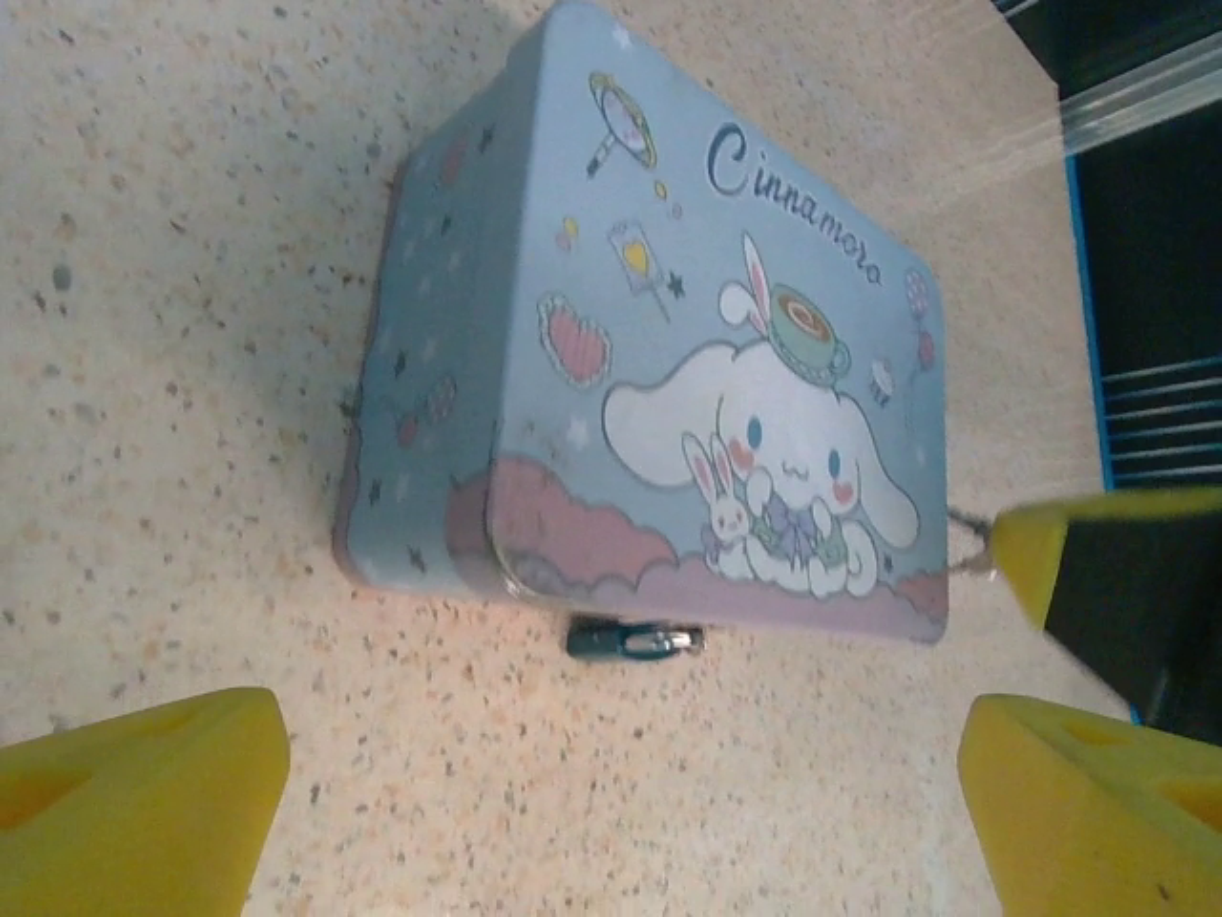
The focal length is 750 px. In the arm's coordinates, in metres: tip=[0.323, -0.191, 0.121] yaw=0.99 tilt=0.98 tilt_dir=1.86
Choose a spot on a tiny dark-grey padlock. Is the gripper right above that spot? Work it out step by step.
Tiny dark-grey padlock: pixel (634, 640)
Where the gripper would land: (294, 678)
Offset right in the image ≈ 0.085 m
Offset up in the image ≈ 0.008 m
Image right, in the arm's axes = (cos(yaw), sin(yaw)) = (cos(0.99), sin(0.99)) = (0.549, 0.836)
Image up, in the arm's axes = (-sin(yaw), cos(yaw)) = (-0.836, 0.549)
Move = offset right × image right + offset up × image up = 0.085 × (0.549, 0.836) + 0.008 × (-0.836, 0.549) = (0.040, 0.075) m
Target = tip + move = (0.323, -0.191) + (0.040, 0.075) = (0.363, -0.116) m
Length of the move = √(0.040² + 0.075²) = 0.085 m
Lined up (within 0.02 m)? 0.085 ≥ 0.02, so no
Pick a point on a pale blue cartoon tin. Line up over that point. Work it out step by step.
Pale blue cartoon tin: pixel (650, 344)
Where the gripper would land: (294, 678)
Offset right in the image ≈ 0.040 m
Offset up in the image ≈ 0.070 m
Image right, in the arm's axes = (cos(yaw), sin(yaw)) = (cos(0.99), sin(0.99)) = (0.549, 0.836)
Image up, in the arm's axes = (-sin(yaw), cos(yaw)) = (-0.836, 0.549)
Move = offset right × image right + offset up × image up = 0.040 × (0.549, 0.836) + 0.070 × (-0.836, 0.549) = (-0.037, 0.072) m
Target = tip + move = (0.323, -0.191) + (-0.037, 0.072) = (0.286, -0.119) m
Length of the move = √((-0.037)² + 0.072²) = 0.081 m
Lined up already (within 0.02 m)? 0.081 ≥ 0.02, so no
